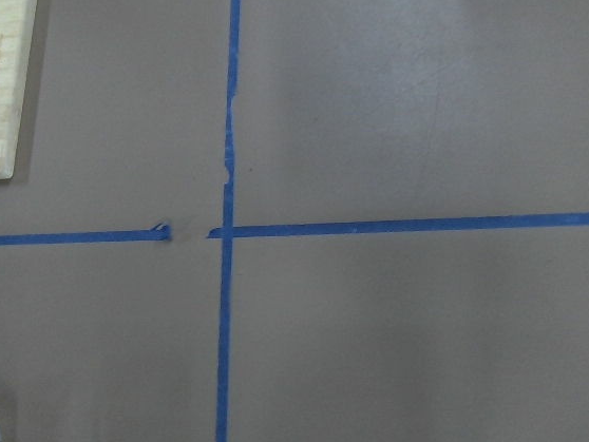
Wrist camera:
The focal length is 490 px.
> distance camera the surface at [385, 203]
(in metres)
0.411 metres.
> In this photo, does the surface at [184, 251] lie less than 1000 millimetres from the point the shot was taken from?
Yes.
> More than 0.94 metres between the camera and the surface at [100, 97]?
No.
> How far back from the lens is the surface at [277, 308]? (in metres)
0.411 metres.
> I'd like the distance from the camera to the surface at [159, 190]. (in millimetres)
455 millimetres.
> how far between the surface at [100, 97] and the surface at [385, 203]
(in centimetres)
30.1 centimetres.
